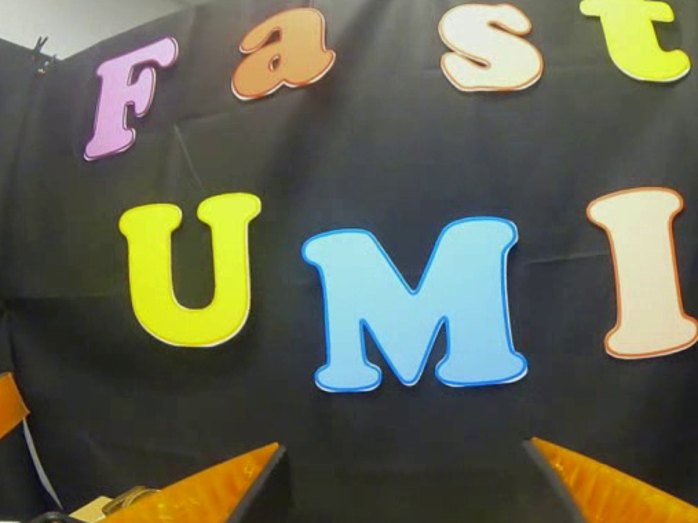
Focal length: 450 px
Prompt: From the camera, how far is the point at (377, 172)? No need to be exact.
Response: 73 cm

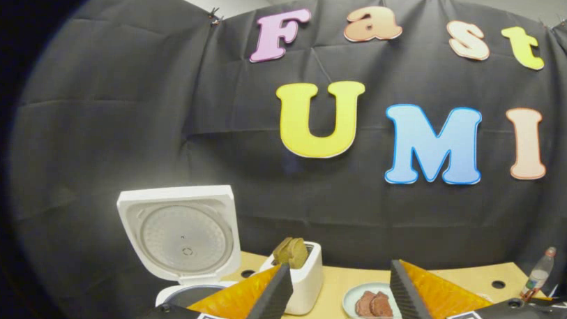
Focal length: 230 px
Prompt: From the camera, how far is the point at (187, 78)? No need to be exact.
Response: 106 cm

